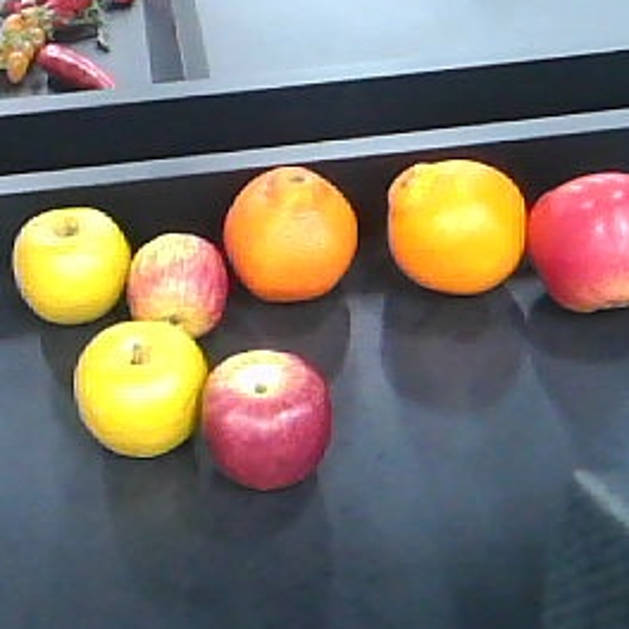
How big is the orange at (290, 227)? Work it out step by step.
Physical size ≈ 8.9 cm
Opposite edges: (290, 167), (290, 301)
Size in the image = 301 - 167 = 134 px
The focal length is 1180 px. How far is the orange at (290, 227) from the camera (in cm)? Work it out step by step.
Depth = focal length · physical size / size in the image = 1180 · 8.9 / 134 = 78.4 cm
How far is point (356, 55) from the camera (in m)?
1.061
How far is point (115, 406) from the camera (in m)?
0.676
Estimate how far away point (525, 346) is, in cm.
76.6
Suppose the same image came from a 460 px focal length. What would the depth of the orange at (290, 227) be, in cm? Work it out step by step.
Depth = focal length · physical size / size in the image = 460 · 8.9 / 134 = 30.6 cm
